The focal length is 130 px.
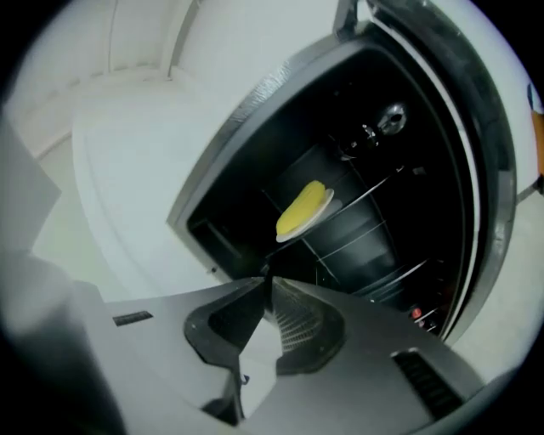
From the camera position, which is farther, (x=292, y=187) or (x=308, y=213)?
(x=292, y=187)

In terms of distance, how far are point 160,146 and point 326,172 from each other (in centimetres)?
80.2

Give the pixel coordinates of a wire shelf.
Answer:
(359,199)

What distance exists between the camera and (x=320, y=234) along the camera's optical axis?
0.43 m

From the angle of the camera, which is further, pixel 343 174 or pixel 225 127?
pixel 343 174

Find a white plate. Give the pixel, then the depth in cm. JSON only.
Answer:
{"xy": [314, 219], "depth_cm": 22.3}

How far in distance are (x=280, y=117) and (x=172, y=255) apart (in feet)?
1.97

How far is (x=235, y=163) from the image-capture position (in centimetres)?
13.0

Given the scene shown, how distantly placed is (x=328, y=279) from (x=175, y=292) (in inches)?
24.05

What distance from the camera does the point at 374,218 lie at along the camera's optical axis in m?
0.37

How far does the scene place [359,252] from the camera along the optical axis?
0.42 m

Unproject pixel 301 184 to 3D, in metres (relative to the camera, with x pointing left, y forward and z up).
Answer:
(-0.091, 0.393, 0.102)

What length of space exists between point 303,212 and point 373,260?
0.41 metres

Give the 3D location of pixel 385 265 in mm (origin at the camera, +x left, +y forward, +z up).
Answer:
(-453, 398, -195)

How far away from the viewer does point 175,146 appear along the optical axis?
50.5 centimetres

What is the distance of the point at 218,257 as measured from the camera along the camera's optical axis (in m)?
0.18

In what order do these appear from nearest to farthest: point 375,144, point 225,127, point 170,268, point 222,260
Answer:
point 225,127, point 375,144, point 222,260, point 170,268

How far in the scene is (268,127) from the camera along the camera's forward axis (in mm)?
108

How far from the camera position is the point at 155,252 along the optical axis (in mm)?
411
